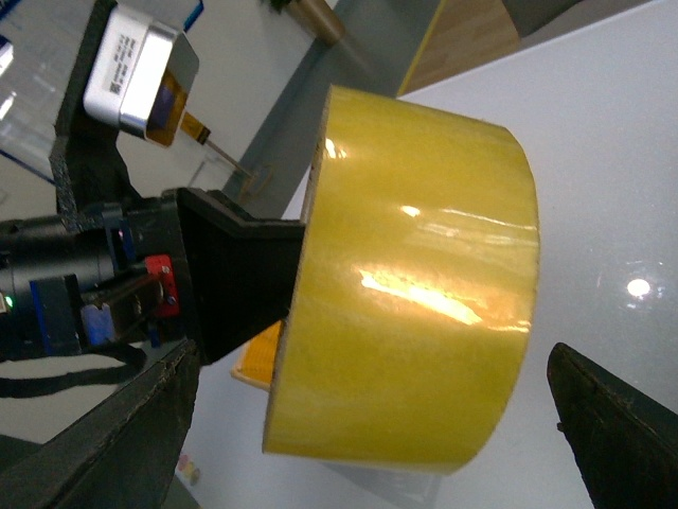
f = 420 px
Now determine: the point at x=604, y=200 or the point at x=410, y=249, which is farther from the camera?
point at x=604, y=200
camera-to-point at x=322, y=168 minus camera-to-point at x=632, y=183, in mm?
-331
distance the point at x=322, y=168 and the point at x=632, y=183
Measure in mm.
444
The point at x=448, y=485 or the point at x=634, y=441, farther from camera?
point at x=448, y=485
